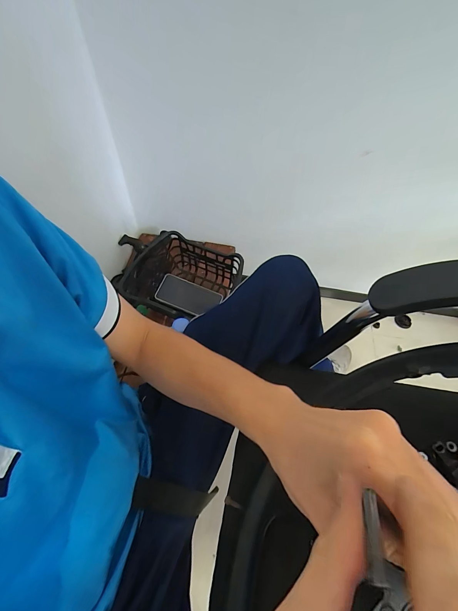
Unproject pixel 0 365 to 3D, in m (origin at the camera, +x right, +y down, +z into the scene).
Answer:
(-0.162, 0.042, 0.201)

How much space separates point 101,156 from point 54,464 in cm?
74.3

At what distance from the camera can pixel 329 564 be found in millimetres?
104

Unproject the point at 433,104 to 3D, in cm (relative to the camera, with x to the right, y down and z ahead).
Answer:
(22.3, -21.9, 30.8)

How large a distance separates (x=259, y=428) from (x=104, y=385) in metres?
0.194

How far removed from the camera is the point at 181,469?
17.22 inches

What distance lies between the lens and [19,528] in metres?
0.219

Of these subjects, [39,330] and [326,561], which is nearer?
[326,561]

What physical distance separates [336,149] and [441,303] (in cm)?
25.6

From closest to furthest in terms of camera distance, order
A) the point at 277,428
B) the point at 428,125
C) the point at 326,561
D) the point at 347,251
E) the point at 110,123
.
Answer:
the point at 326,561
the point at 277,428
the point at 428,125
the point at 110,123
the point at 347,251

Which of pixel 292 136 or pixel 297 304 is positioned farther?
pixel 297 304

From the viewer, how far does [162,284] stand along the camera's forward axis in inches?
29.52

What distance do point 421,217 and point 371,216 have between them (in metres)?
0.113

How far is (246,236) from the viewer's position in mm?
783

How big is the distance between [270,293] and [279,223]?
0.302m

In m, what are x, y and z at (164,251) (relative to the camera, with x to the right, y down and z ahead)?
(-0.165, -0.137, 0.721)

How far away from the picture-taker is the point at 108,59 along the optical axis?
524 mm

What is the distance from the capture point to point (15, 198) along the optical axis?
22.5cm

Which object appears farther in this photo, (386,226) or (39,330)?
(386,226)

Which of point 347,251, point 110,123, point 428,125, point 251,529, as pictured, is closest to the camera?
point 251,529

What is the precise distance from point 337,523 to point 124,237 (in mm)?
765

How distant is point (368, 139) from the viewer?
14.21 inches

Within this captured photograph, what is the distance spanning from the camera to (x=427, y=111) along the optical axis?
1.041 ft
